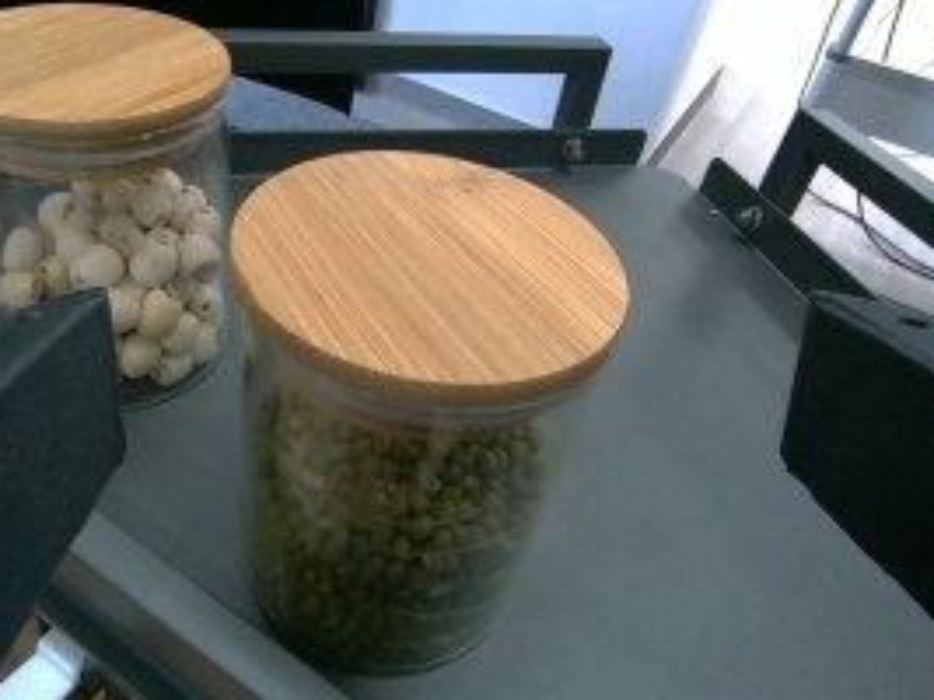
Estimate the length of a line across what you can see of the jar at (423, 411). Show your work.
Real span ~ 5.6 cm
Opposite edges: (246, 411), (578, 411)
Span in pixels = 578 - 246 = 332 px
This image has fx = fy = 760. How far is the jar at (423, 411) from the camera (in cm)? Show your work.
Depth = focal length * real span / span in pixels = 760 * 5.6 / 332 = 12.8 cm
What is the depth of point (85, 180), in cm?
16.0
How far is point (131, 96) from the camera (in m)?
0.159
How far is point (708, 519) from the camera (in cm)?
19.6
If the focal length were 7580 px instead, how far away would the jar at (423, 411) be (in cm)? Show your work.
Depth = focal length * real span / span in pixels = 7580 * 5.6 / 332 = 127.9 cm
